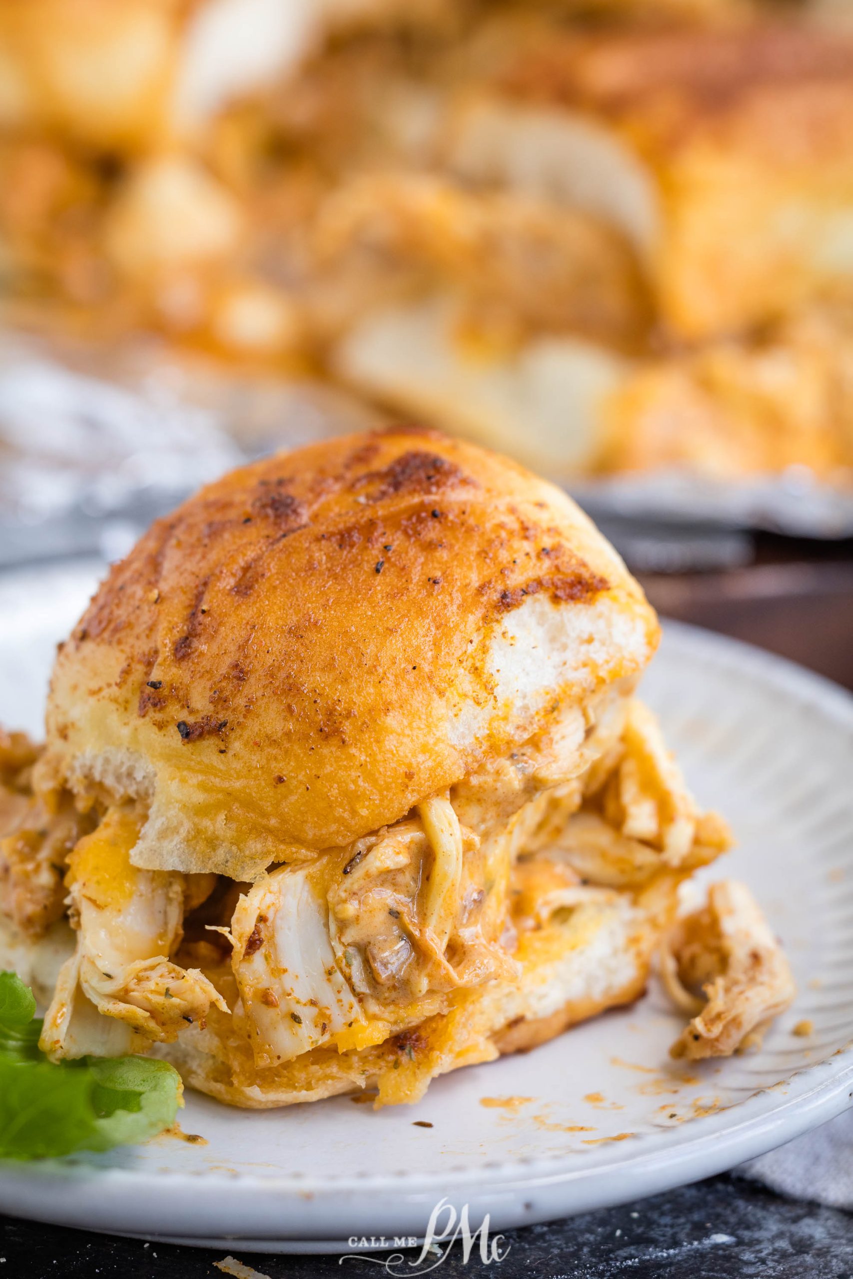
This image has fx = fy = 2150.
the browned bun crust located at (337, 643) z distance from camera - 218mm
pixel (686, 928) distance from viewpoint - 251mm
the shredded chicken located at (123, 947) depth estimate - 216mm
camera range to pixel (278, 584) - 224mm
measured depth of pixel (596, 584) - 228mm
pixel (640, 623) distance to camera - 230mm
